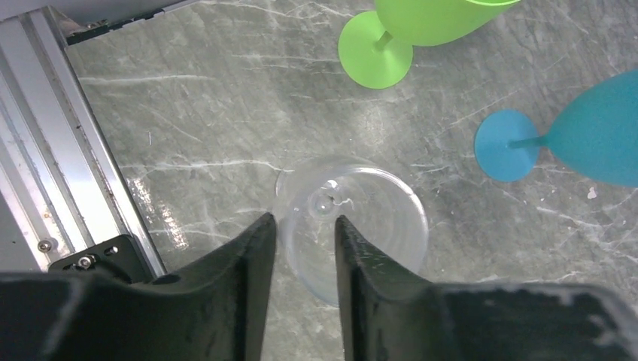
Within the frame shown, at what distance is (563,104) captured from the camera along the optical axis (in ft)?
1.131

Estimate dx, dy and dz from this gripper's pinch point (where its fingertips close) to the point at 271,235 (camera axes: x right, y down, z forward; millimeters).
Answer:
(-15, 7, -2)

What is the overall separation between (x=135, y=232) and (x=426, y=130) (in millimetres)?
288

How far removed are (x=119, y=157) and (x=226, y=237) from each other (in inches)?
4.59

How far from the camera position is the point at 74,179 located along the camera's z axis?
0.902ft

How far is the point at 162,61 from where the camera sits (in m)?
0.285

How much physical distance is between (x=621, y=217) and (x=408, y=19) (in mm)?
358

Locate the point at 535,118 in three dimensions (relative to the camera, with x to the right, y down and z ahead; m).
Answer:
(0.230, -0.068, 0.340)

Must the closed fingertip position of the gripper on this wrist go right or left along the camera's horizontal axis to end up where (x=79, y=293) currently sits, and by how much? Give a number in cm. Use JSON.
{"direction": "left", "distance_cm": 1.9}

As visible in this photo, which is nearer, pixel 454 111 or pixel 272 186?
pixel 272 186

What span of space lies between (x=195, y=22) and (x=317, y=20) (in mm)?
111

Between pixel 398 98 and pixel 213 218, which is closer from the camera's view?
pixel 213 218

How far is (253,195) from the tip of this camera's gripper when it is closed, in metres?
0.159

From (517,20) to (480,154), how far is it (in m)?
0.147

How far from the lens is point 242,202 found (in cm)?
29.8

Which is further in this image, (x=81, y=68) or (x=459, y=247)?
(x=459, y=247)

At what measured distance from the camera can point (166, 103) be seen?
0.940ft

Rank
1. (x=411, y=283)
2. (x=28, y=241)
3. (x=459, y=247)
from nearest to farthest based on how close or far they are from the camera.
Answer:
(x=411, y=283) → (x=28, y=241) → (x=459, y=247)

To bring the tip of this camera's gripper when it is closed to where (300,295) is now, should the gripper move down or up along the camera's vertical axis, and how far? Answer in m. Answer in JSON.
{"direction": "down", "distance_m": 0.090}

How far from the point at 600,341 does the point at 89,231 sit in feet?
1.097

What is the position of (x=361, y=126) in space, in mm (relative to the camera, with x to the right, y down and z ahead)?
(42, -54, 312)

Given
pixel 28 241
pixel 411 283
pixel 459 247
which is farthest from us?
pixel 459 247

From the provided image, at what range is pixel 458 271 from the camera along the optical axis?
13.00 inches

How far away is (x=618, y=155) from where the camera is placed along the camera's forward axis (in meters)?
0.195

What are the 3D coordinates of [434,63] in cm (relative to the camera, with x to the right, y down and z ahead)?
(11.6, -11.9, 32.2)

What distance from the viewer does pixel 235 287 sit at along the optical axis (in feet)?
0.275

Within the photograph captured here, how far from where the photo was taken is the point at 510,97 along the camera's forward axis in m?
0.335
